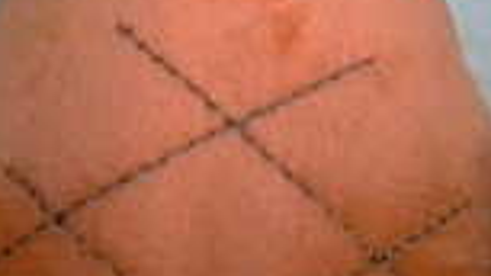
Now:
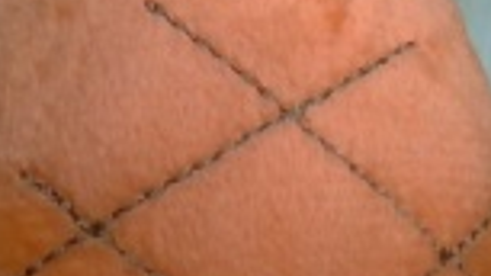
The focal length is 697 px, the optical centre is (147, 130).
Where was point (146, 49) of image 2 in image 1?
moved
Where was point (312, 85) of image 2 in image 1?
moved
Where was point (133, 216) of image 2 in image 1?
moved
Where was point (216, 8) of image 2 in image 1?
moved
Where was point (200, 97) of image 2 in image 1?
moved
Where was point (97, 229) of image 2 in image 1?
moved
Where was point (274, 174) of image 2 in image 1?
moved
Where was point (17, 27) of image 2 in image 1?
moved
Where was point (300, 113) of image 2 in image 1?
moved
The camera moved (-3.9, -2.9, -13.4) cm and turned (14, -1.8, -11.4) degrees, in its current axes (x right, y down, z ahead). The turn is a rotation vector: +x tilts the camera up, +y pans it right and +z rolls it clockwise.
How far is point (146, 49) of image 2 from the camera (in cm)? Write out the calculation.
Match in image 1: it moved, so can't triangulate
Depth by eye ~ 6.8 cm
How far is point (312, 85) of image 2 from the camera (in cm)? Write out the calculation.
Match in image 1: it moved, so can't triangulate
Depth by eye ~ 6.8 cm
